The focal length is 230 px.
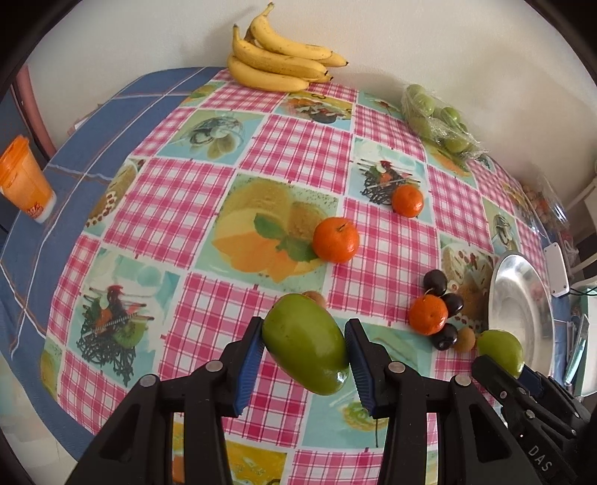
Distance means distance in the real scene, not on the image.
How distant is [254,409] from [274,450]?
4.0 centimetres

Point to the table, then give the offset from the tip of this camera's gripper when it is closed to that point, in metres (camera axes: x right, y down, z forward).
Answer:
(186, 194), offset (-0.122, -0.107, 0.081)

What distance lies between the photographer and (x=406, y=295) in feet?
0.675

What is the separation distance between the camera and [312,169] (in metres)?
0.247

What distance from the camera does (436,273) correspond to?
0.655 ft

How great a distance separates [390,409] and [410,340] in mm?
149

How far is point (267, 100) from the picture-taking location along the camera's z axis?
299 mm

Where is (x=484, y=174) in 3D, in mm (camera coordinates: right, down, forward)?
(382, -186, 341)

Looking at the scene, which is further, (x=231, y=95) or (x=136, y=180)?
(x=231, y=95)

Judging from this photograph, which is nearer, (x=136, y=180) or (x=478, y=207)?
(x=136, y=180)

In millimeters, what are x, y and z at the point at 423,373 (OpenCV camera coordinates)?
(114, 104, 177)

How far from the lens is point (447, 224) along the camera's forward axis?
0.254 meters

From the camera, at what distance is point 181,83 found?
0.311 metres

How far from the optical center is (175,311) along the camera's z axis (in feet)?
0.547

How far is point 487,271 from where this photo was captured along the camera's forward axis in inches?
9.36

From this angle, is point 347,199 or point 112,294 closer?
point 112,294

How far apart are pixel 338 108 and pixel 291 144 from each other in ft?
0.473

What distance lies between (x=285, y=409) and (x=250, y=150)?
27.1cm
